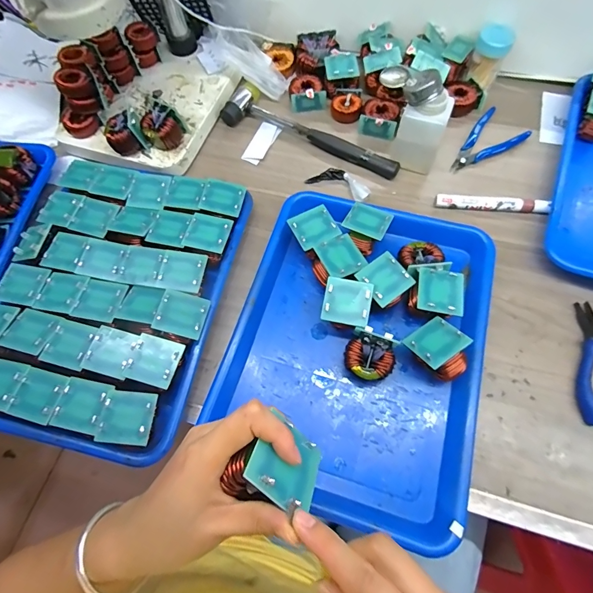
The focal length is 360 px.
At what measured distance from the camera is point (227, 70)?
55.8 cm

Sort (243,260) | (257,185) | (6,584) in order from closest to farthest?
(6,584) < (243,260) < (257,185)

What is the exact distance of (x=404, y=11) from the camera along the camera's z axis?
0.517m

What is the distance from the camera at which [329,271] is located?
1.260 feet

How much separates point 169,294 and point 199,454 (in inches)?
8.30

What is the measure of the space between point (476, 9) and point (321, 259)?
1.392 ft

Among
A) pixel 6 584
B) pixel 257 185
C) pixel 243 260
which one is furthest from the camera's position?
pixel 257 185

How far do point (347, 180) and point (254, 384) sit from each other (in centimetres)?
29.2

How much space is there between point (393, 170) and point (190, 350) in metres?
0.341

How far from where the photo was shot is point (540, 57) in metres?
0.510

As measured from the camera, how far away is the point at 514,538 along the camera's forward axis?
585 millimetres

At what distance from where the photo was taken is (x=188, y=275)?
1.270ft

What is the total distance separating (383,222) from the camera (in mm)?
405

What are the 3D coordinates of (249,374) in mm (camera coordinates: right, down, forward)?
(-50, 82, 384)

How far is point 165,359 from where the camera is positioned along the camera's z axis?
350 millimetres

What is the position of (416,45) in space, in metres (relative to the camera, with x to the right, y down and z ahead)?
(0.170, -0.357, 0.514)

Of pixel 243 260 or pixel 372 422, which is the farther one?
pixel 243 260

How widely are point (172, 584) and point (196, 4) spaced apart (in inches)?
29.60

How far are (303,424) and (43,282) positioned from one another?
1.051 ft

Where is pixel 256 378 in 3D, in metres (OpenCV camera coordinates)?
(-0.042, 0.086, 0.383)

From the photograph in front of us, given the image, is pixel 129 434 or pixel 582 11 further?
pixel 582 11

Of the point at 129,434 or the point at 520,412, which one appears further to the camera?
the point at 520,412

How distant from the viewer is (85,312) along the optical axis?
0.380m
